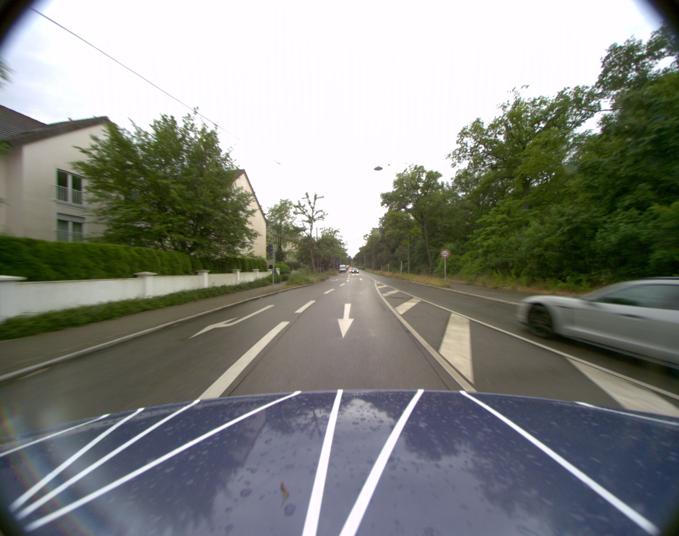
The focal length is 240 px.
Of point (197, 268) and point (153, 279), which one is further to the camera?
point (197, 268)

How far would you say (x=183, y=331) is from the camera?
6.72 meters

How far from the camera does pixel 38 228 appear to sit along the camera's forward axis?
13.5m

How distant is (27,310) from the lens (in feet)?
19.8

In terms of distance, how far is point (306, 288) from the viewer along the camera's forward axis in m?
18.9

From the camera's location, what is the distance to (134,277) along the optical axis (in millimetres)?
9278

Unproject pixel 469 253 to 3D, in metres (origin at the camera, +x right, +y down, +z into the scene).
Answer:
(15.34, -2.06, 28.48)

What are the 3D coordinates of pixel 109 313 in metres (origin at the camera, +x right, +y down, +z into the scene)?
(-7.05, 1.30, 7.28)

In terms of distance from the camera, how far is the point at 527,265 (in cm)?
1739

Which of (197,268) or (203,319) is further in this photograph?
(197,268)

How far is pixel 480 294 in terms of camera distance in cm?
1371

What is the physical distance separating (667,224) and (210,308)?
18.3 m

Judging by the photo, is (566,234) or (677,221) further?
(566,234)

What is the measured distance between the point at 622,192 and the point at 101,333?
2160 centimetres

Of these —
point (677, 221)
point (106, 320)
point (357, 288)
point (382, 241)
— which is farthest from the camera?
point (382, 241)

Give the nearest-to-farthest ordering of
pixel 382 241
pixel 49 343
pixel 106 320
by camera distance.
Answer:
1. pixel 49 343
2. pixel 106 320
3. pixel 382 241

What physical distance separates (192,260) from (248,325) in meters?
8.50

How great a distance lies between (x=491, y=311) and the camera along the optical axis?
8.83m

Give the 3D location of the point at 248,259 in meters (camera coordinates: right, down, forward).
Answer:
(-8.26, -1.02, 21.30)

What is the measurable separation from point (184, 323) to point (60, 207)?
14.9m

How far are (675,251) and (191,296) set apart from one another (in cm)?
2028

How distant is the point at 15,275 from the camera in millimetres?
6101

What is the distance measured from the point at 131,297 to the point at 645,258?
2131cm
